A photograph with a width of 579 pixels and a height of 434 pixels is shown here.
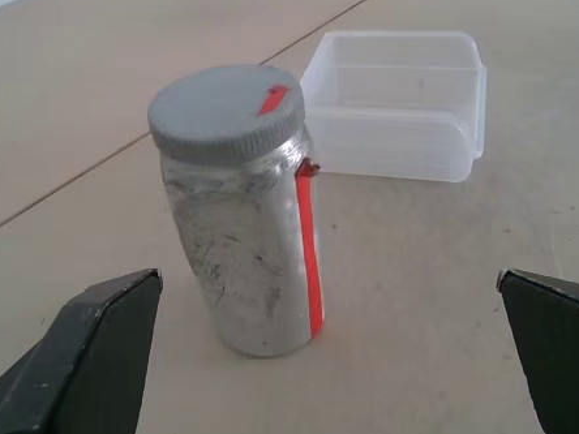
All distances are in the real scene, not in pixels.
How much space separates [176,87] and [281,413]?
0.404 ft

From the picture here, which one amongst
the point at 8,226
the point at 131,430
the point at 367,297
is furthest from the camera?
the point at 8,226

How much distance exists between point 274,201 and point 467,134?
0.14 m

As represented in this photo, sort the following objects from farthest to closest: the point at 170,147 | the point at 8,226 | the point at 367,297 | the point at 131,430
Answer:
the point at 8,226, the point at 367,297, the point at 170,147, the point at 131,430

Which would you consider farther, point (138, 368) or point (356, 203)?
point (356, 203)

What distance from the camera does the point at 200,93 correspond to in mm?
165

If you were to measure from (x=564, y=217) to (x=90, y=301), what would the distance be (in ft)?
0.79

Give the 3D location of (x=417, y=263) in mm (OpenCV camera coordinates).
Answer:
(60, 22, 241)

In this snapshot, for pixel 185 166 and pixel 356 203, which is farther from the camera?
pixel 356 203

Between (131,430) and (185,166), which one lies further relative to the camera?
(185,166)

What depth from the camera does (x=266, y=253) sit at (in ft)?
0.59

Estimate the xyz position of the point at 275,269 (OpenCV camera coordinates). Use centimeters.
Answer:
(-0.5, 1.9, 18.7)

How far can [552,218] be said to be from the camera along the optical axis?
25.3 cm

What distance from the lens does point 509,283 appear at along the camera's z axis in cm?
10.0

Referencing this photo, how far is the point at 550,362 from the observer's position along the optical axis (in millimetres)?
84

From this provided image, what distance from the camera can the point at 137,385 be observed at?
0.280ft

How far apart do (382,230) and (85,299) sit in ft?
0.65

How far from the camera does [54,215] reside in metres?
0.30

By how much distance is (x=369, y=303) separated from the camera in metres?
0.23

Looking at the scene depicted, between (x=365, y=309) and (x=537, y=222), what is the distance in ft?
0.33

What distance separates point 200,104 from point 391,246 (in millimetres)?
129

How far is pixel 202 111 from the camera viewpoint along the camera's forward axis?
15.8 centimetres

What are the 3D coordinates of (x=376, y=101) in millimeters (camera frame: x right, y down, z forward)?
(60, -80, 362)
